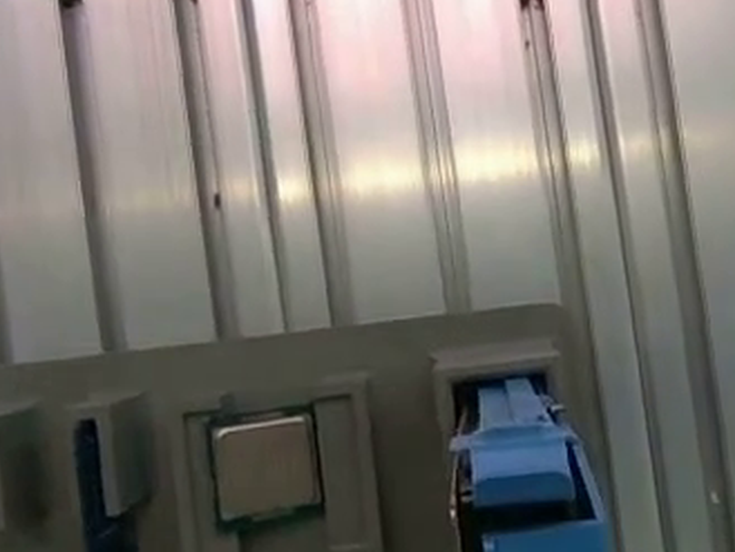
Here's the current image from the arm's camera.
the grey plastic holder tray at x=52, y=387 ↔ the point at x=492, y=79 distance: 18 cm.
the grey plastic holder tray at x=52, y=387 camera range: 31 cm.
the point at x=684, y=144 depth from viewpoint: 30 cm.
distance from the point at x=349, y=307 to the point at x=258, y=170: 6 cm.
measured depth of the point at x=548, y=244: 30 cm.
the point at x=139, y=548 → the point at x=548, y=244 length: 17 cm.
